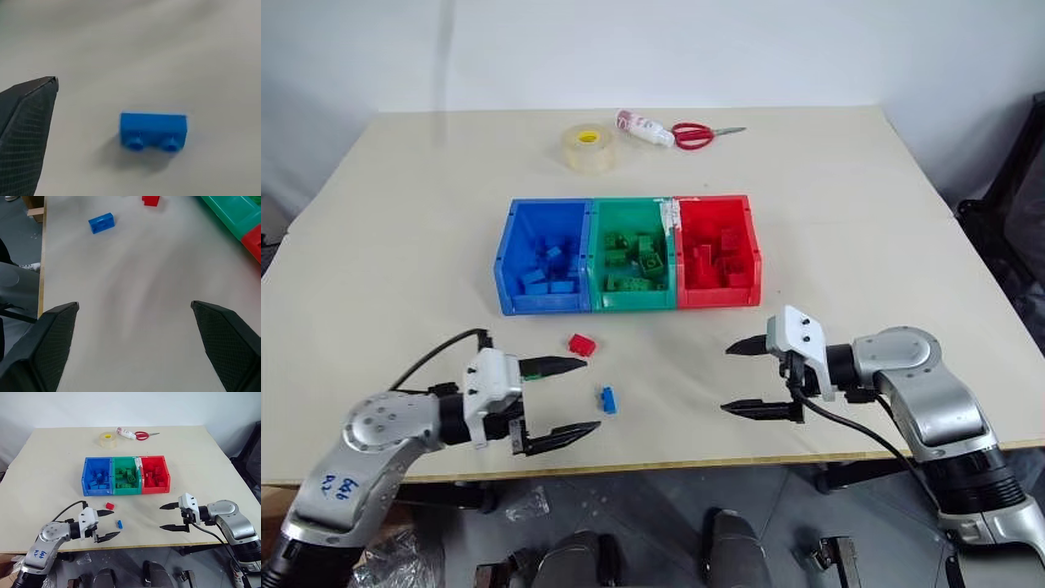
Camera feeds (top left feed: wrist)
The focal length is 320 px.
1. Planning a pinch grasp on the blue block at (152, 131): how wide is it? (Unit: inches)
approx. 0.7in
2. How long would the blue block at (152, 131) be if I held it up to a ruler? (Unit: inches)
approx. 1.3in
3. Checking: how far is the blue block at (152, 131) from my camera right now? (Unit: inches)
approx. 6.2in
